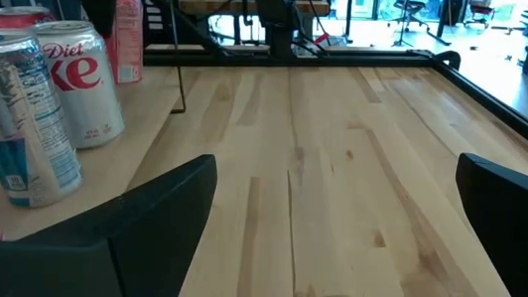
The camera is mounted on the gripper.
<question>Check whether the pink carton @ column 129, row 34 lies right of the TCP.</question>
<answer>no</answer>
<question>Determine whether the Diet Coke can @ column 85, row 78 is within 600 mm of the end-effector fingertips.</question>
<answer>yes</answer>
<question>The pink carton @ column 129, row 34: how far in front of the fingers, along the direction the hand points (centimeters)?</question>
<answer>30.5</answer>
